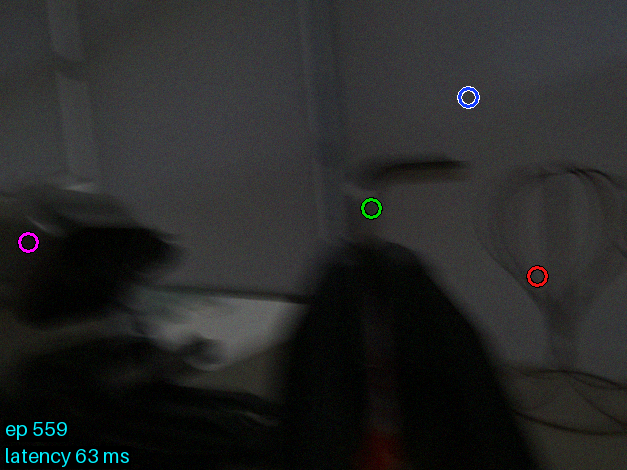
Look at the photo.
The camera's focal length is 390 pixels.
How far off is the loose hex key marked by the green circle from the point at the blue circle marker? approx. 59.7 centimetres
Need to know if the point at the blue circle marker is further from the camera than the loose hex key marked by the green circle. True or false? true
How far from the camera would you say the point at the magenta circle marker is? approx. 12.2 centimetres
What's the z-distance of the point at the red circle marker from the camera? approx. 53.4 centimetres
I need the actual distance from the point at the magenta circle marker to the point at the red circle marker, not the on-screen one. approx. 58.1 centimetres
